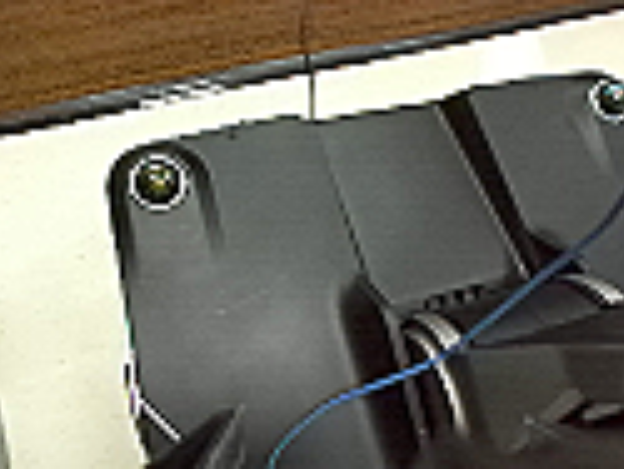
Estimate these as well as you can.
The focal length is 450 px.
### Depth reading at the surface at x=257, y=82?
791 mm.

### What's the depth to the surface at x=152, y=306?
417 mm.

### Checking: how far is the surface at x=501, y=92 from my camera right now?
555 mm.

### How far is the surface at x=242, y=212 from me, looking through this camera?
456 mm.

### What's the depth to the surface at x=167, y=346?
409 mm.

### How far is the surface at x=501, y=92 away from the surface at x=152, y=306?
470 mm.

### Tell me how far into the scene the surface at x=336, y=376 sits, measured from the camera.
415 mm.

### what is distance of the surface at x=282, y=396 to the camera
407 mm.

